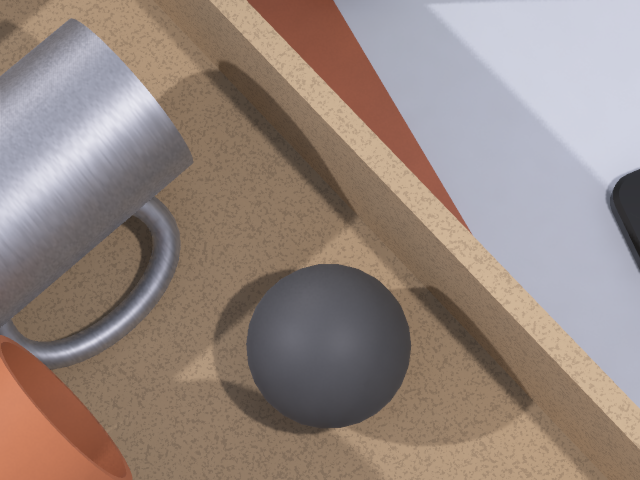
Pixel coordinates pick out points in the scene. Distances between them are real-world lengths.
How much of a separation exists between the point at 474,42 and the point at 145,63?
124 mm

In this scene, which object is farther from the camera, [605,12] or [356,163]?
[605,12]

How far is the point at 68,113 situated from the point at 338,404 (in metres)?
0.132

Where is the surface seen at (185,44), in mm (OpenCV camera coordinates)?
(-51, -74, 726)

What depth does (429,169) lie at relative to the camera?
2.344ft

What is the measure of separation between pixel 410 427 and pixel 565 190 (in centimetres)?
10.7

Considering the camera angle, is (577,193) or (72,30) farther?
(577,193)

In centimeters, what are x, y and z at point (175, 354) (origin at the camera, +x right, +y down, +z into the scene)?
(-5.2, 4.1, 69.4)

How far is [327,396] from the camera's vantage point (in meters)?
0.642

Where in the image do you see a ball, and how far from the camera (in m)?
[328,346], 0.637 m

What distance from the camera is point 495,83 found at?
0.725m

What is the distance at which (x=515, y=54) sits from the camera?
72.8cm

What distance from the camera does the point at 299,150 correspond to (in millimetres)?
709

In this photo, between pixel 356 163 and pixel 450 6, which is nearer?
pixel 356 163

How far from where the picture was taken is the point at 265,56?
64.7cm

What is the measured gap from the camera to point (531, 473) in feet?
2.235

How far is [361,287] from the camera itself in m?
0.650

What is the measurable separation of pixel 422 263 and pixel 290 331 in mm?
61
